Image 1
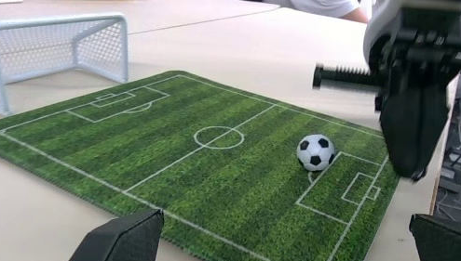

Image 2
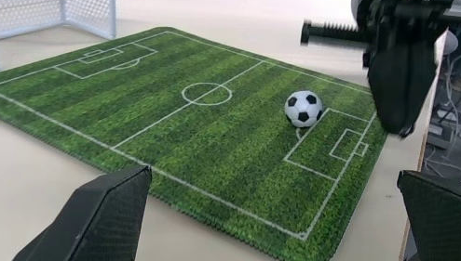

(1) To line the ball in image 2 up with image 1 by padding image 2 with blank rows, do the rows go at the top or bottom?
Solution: top
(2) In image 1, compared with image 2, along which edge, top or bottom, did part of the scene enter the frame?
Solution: top
